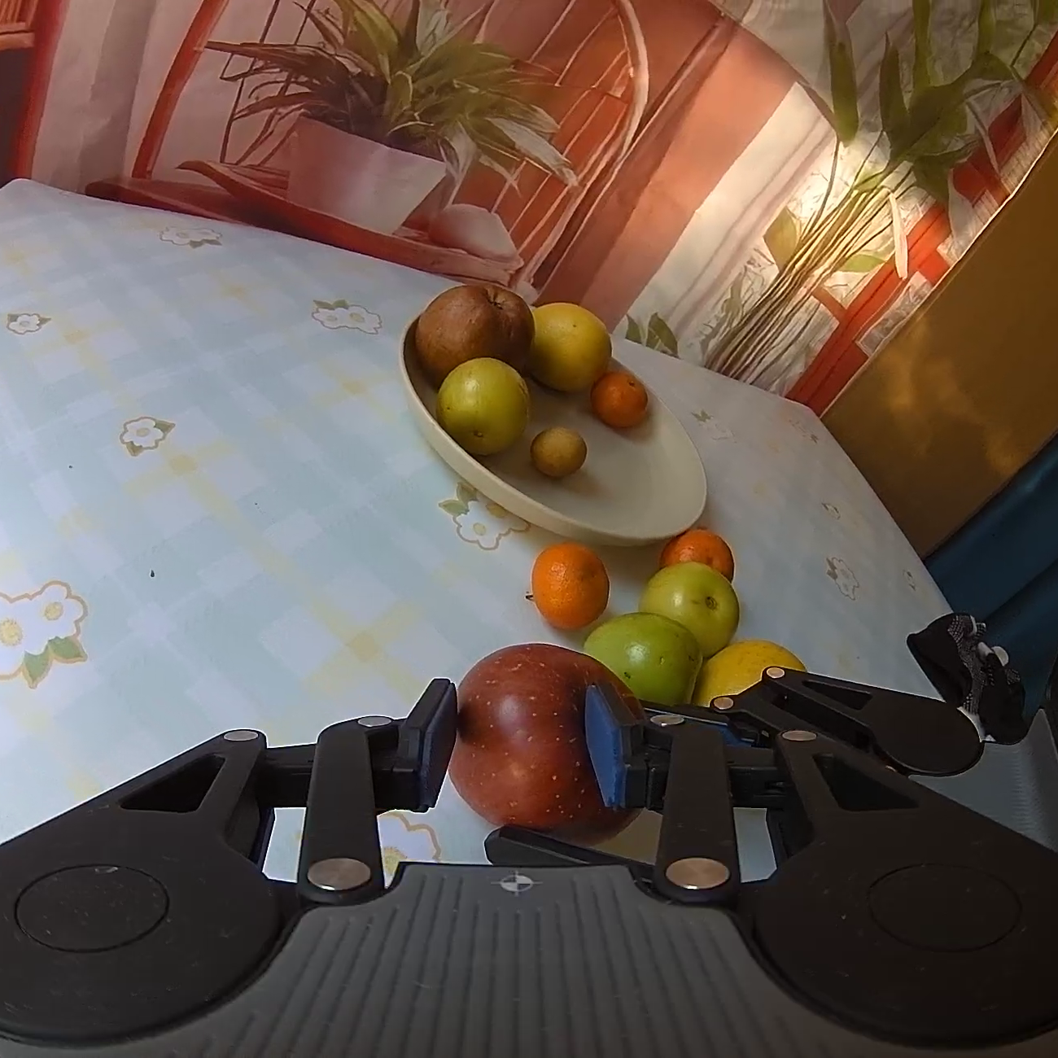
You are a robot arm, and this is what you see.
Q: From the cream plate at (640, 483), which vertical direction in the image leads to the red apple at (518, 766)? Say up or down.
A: Down
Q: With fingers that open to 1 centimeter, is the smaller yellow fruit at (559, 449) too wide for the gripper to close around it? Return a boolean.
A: True
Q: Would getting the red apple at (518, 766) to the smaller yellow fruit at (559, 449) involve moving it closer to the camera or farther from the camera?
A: Farther
